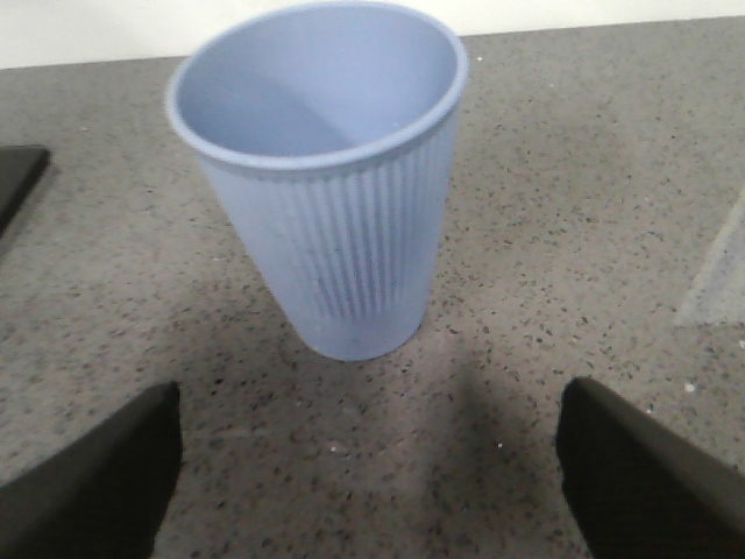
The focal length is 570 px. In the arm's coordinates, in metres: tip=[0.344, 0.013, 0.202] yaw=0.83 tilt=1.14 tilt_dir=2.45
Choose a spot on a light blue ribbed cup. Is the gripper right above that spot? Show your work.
Light blue ribbed cup: at (317, 110)
Spot straight below the gripper: (414, 551)
Error right in the image ≈ -0.018 m
Error up in the image ≈ 0.122 m
Image right, in the arm's axes = (cos(yaw), sin(yaw)) = (cos(0.83), sin(0.83)) = (0.675, 0.738)
Image up, in the arm's axes = (-sin(yaw), cos(yaw)) = (-0.738, 0.675)
Move = error right · image right + error up · image up = -0.018 · (0.675, 0.738) + 0.122 · (-0.738, 0.675) = (-0.102, 0.069) m
Goal = tip + move = (0.344, 0.013) + (-0.102, 0.069) = (0.242, 0.082) m
Length of the move = √((-0.102)² + 0.069²) = 0.123 m
Lined up (within 0.02 m)? 0.123 ≥ 0.02, so no
